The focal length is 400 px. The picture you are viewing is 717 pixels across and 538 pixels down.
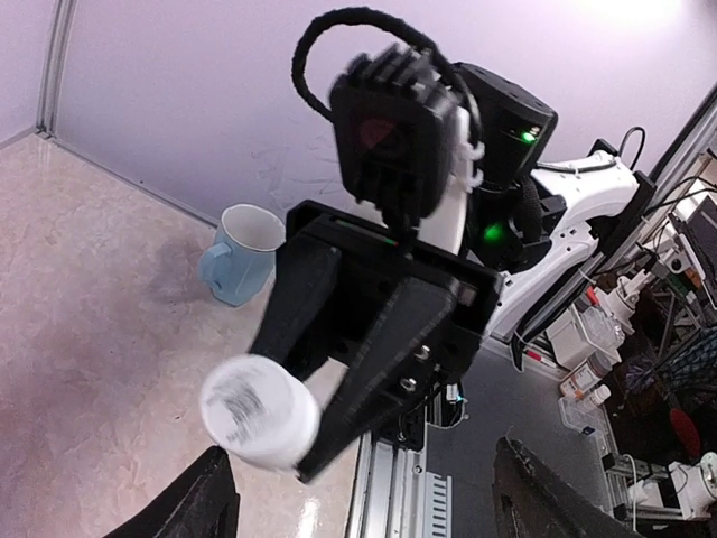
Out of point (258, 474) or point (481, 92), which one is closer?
point (481, 92)

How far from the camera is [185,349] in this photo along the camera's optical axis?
413 mm

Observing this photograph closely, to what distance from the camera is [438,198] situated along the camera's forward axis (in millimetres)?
127

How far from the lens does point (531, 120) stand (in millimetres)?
182

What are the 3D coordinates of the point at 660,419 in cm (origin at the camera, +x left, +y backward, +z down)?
(-224.8, -221.4, 112.1)

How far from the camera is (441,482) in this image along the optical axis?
0.434 meters

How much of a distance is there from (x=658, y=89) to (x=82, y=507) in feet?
2.845

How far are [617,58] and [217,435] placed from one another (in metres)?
0.635

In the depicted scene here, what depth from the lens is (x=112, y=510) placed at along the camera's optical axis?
252 mm

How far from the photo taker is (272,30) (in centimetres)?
48.0

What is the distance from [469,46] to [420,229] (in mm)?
433

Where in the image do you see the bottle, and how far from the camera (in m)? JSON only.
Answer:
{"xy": [261, 409], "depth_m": 0.089}

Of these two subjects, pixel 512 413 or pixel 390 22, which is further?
pixel 512 413

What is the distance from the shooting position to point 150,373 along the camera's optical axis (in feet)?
1.213

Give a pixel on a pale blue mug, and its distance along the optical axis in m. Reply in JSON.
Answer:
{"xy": [241, 254], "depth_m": 0.424}

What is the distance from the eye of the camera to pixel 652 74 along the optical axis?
1.407 feet

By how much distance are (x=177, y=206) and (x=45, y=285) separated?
0.863ft

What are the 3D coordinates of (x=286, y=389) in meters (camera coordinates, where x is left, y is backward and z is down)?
(0.018, -0.092, 0.029)

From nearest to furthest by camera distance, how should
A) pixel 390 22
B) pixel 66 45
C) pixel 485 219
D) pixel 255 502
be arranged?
pixel 390 22 < pixel 485 219 < pixel 255 502 < pixel 66 45
